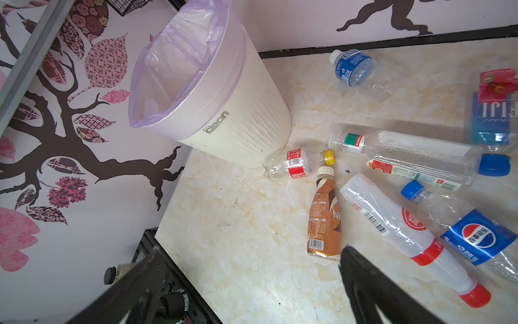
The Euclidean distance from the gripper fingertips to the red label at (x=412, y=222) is 305 mm.
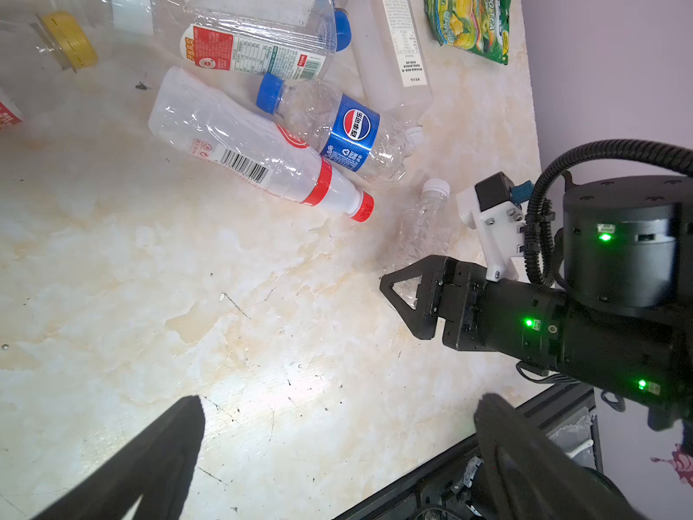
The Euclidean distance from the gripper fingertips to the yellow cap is 274 mm.
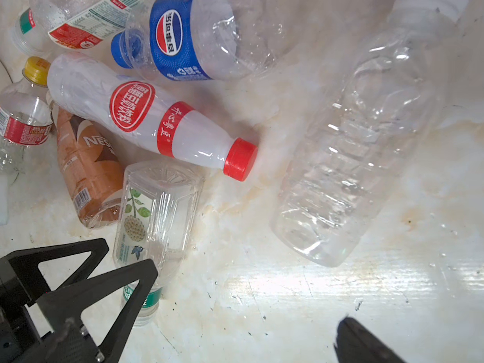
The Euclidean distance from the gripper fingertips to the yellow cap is 335 mm.
